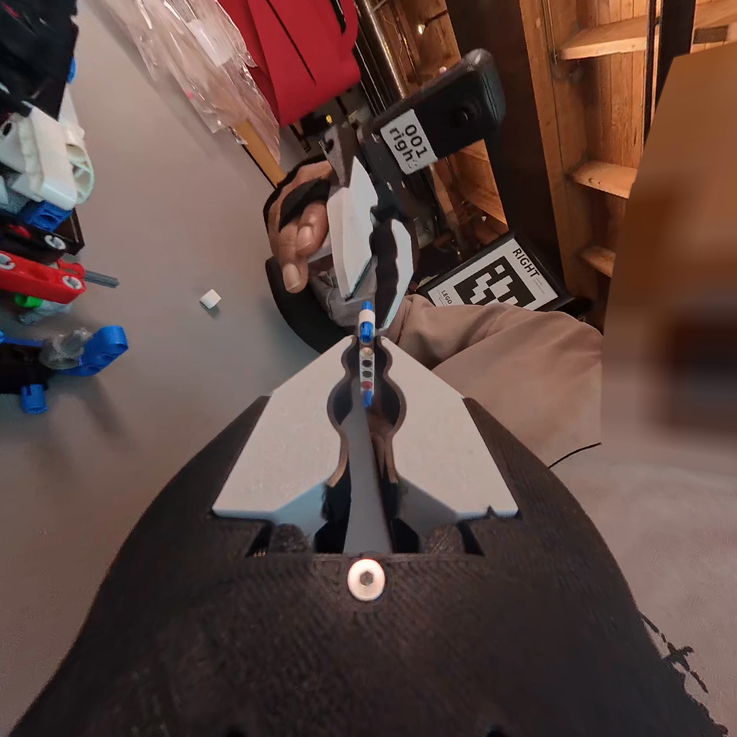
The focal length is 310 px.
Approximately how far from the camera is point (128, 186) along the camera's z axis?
20.1 cm

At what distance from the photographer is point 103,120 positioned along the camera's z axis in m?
0.21

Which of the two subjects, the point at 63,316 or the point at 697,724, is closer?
the point at 697,724

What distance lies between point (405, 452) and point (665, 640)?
0.25 m

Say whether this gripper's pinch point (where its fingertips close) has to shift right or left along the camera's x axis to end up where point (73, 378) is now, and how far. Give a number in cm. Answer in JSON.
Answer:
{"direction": "left", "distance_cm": 10.9}

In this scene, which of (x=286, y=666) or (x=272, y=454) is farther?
(x=272, y=454)

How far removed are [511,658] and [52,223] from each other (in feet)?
0.64

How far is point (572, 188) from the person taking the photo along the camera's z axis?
3.95 m

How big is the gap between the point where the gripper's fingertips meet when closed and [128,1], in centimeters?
43.3

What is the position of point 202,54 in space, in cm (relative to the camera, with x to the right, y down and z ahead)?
(-19.2, -36.3, 35.7)

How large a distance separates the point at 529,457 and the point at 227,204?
37.8 cm

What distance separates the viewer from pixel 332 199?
0.17m

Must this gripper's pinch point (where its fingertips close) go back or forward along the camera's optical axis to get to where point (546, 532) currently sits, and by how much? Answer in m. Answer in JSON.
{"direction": "back", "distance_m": 0.092}

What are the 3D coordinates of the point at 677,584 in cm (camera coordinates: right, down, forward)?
(19.8, 13.9, 19.9)

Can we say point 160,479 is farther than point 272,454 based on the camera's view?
Yes

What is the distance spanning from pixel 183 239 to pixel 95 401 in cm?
15.6

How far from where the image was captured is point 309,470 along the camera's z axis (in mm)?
73

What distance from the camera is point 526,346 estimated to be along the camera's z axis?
0.36 meters

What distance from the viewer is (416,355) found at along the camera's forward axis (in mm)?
441

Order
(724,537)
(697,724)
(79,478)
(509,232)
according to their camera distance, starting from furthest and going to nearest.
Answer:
1. (509,232)
2. (724,537)
3. (79,478)
4. (697,724)

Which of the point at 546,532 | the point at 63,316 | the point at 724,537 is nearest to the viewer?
the point at 546,532

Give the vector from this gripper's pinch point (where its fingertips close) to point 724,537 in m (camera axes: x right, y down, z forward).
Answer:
(0.238, 0.127, 0.054)

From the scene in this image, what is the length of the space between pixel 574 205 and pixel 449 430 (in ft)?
17.36

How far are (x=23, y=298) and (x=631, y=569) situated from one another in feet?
1.13

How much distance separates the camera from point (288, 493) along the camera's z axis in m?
0.07

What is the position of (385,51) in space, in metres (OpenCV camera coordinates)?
(0.273, -5.056, 4.933)

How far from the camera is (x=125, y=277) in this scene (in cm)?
16.0
